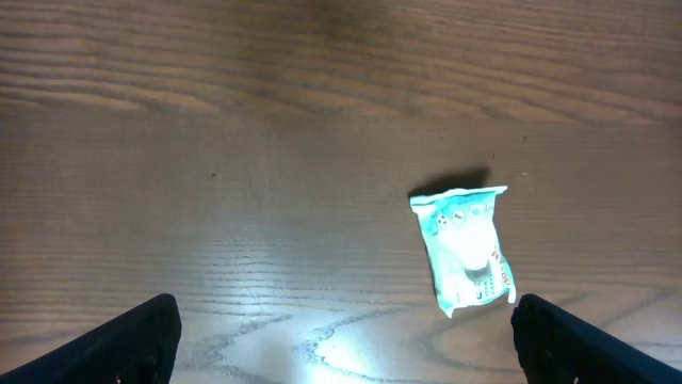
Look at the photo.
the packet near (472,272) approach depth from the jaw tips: 184 mm.
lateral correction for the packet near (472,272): Right.
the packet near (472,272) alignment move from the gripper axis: Right: 119 mm / down: 134 mm.
